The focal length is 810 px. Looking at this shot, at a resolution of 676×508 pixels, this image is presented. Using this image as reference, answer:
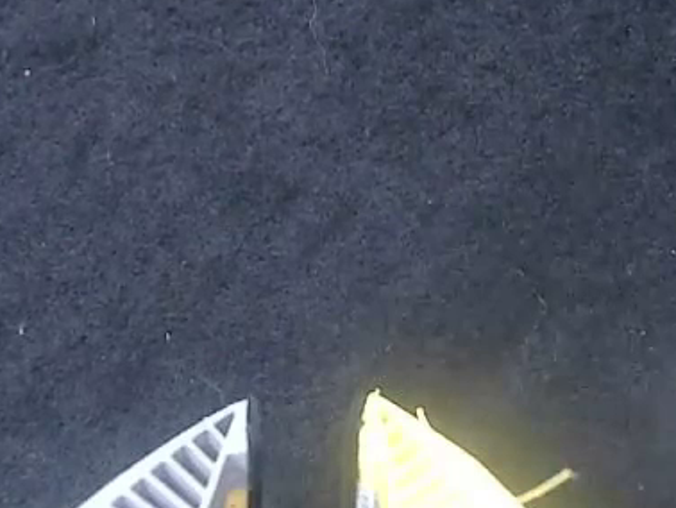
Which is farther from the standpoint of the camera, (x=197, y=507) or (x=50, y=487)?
(x=50, y=487)

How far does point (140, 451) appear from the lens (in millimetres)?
165

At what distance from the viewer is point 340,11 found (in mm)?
205

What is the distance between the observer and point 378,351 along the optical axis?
17.8 cm

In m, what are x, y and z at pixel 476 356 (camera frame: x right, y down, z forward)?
(0.031, 0.023, 0.180)

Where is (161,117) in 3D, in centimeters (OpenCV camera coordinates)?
(-4.1, -3.1, 19.1)

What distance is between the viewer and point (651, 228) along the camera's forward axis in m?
0.194

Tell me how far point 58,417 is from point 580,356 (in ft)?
0.376

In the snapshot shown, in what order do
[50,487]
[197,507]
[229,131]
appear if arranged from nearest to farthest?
[197,507], [50,487], [229,131]

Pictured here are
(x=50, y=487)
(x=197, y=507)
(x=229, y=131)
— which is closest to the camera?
(x=197, y=507)

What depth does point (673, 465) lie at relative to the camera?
0.176 metres

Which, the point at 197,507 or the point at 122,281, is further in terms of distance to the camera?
the point at 122,281

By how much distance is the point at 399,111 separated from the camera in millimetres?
198

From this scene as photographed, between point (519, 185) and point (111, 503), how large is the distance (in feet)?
0.410

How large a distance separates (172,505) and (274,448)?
63 millimetres

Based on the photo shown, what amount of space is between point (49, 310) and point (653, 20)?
165mm

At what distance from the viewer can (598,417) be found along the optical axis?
0.178 metres

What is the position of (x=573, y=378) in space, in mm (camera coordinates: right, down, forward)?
(53, 28, 180)

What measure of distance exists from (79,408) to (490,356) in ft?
0.294

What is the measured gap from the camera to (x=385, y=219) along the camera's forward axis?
18.9 cm

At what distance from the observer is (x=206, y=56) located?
0.649 ft

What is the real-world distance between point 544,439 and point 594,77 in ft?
0.303

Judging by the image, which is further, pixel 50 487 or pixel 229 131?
pixel 229 131
